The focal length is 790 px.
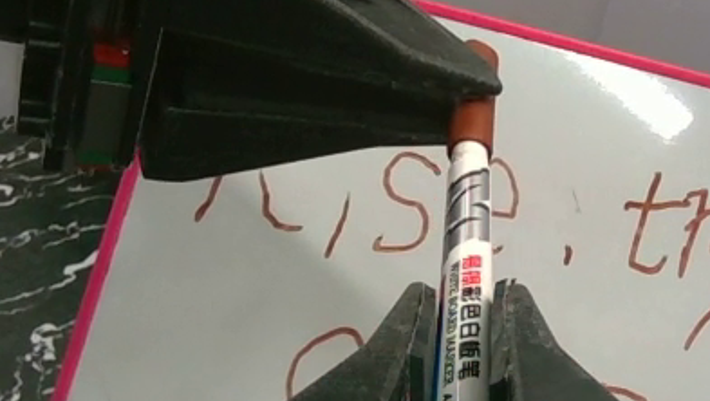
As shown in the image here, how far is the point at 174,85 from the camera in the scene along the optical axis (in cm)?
17.7

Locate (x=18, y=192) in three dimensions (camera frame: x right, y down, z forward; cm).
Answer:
(-23.8, -0.6, 62.3)

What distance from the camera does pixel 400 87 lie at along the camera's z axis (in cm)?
18.1

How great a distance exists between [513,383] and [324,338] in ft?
0.77

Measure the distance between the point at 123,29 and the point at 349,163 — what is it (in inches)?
6.94

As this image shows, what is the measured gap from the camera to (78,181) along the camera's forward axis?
64.5cm

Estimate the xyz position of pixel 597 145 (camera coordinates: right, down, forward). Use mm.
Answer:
(103, -24, 322)

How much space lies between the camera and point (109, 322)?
33.1 centimetres

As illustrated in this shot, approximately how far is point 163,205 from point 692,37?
0.48m

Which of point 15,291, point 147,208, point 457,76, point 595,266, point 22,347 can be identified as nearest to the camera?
point 457,76

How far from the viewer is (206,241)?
33.2 centimetres

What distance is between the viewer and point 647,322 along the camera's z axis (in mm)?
309

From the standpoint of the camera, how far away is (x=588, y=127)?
32.4cm

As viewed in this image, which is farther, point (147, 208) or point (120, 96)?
point (147, 208)

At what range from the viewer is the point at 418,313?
0.12 m

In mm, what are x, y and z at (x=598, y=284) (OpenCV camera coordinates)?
(101, 35, 313)

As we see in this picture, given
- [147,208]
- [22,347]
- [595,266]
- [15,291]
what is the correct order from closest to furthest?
1. [595,266]
2. [147,208]
3. [22,347]
4. [15,291]

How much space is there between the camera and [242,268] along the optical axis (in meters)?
0.33

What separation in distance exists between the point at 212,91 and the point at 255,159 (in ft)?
0.07

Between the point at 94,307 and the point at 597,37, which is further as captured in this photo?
the point at 597,37

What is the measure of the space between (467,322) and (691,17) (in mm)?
577

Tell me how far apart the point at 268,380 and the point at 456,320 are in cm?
19.9

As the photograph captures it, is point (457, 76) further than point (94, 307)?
No
